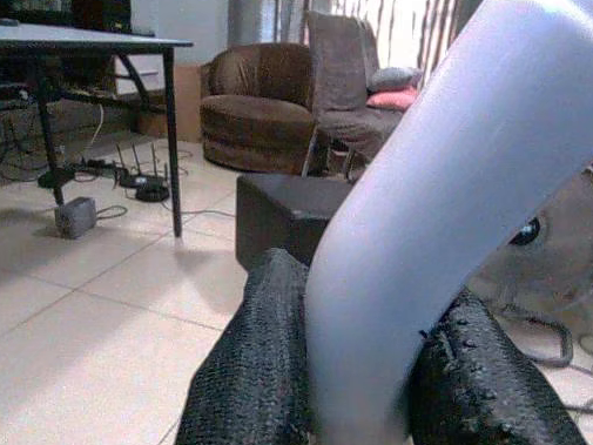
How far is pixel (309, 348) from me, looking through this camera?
approx. 74 mm
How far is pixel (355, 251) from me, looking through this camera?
approx. 69 mm
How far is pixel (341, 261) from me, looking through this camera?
approx. 70 mm
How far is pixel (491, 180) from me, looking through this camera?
approx. 62 mm
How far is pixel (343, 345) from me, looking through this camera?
approx. 70 mm
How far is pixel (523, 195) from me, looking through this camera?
approx. 63 mm
